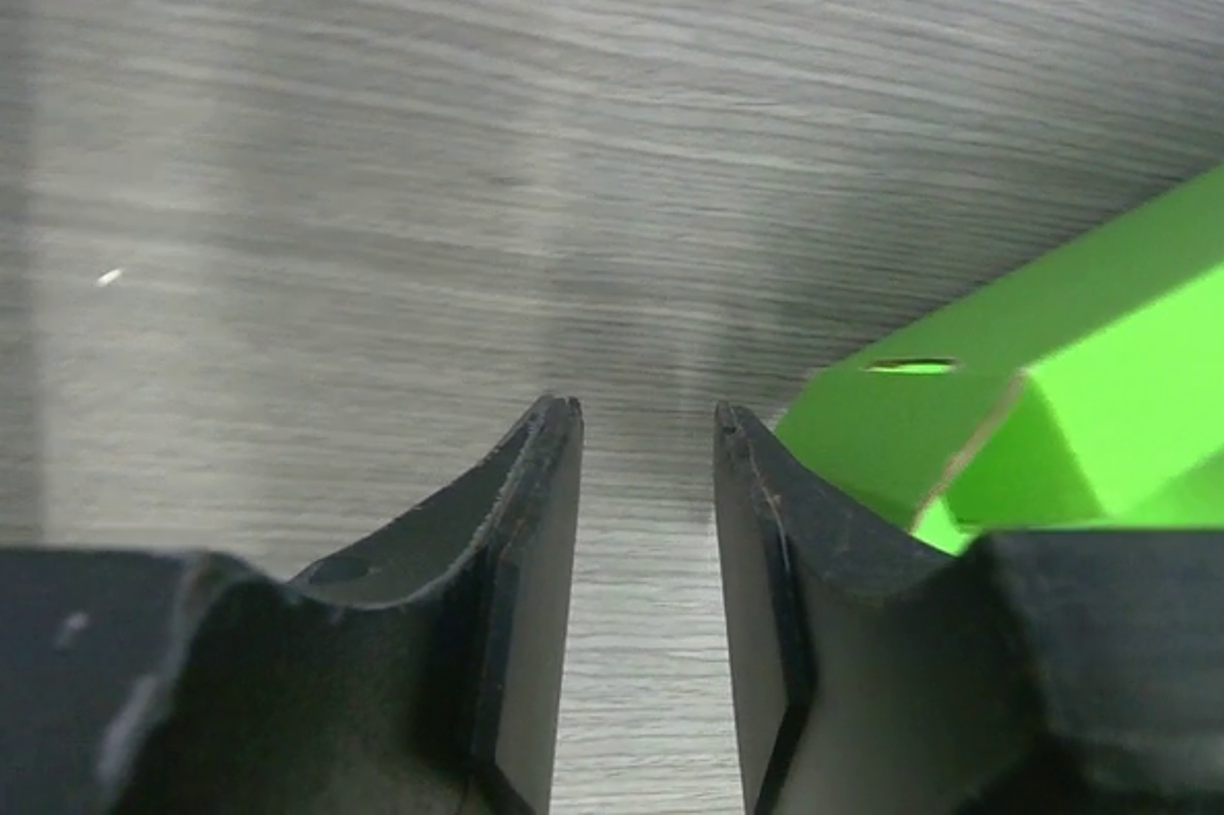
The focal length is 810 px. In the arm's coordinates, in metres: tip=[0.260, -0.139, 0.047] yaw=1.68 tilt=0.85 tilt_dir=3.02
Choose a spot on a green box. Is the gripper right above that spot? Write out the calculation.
Green box: pixel (1125, 382)
Where the gripper would land: (608, 397)
Offset right in the picture ≈ 0.057 m
Offset up in the picture ≈ 0.012 m
Picture right, in the arm's axes = (cos(yaw), sin(yaw)) = (cos(1.68), sin(1.68)) = (-0.109, 0.994)
Picture up, in the arm's axes = (-sin(yaw), cos(yaw)) = (-0.994, -0.109)
Move = offset right * picture right + offset up * picture up = 0.057 * (-0.109, 0.994) + 0.012 * (-0.994, -0.109) = (-0.018, 0.055) m
Goal = tip + move = (0.260, -0.139) + (-0.018, 0.055) = (0.242, -0.084) m
Length of the move = sqrt((-0.018)^2 + 0.055^2) = 0.058 m
Lined up (within 0.02 m)? 0.058 >= 0.02, so no
